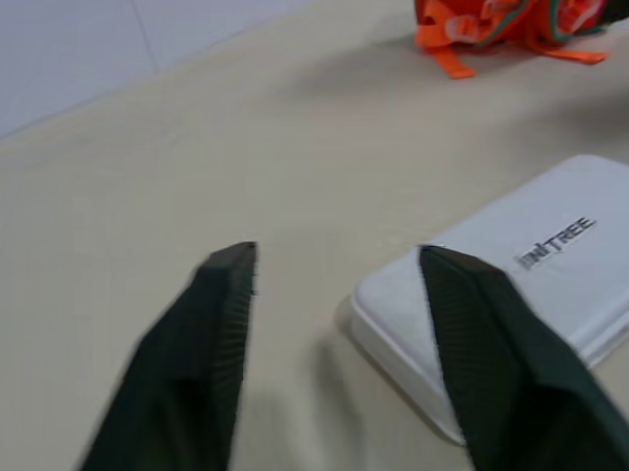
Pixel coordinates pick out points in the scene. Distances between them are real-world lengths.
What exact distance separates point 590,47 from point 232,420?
1.509ft

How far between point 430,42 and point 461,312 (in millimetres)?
394

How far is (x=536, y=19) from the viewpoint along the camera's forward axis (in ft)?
1.192

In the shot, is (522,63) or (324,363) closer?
(324,363)

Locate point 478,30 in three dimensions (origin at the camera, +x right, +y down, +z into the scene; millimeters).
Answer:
(151, -190, 376)

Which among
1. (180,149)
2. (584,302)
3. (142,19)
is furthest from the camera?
(142,19)

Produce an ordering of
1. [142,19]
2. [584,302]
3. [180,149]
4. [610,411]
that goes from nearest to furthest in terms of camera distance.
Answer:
[610,411], [584,302], [180,149], [142,19]

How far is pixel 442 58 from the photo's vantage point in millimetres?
410

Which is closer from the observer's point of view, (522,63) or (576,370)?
(576,370)

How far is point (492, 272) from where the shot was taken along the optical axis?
78 mm

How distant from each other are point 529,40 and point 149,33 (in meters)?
0.421

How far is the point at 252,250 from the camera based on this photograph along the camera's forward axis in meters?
0.099

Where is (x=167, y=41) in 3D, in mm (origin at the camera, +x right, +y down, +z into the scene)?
(-185, -245, 509)

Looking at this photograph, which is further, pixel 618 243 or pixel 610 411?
pixel 618 243

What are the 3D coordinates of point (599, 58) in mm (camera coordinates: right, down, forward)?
(252, -157, 360)

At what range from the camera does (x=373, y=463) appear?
13.8 centimetres

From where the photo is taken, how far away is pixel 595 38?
0.393 meters

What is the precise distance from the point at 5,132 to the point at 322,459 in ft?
1.539

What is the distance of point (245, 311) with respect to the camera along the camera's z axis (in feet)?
0.281

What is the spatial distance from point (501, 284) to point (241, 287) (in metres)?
0.049

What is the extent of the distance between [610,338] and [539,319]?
99mm

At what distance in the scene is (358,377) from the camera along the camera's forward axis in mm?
162

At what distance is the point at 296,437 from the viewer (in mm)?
148
